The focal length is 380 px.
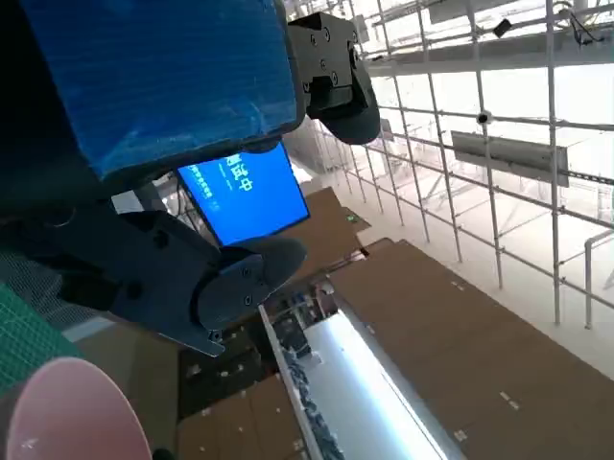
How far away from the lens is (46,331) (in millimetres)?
472

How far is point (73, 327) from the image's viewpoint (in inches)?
45.85

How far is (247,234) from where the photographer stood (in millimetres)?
1383
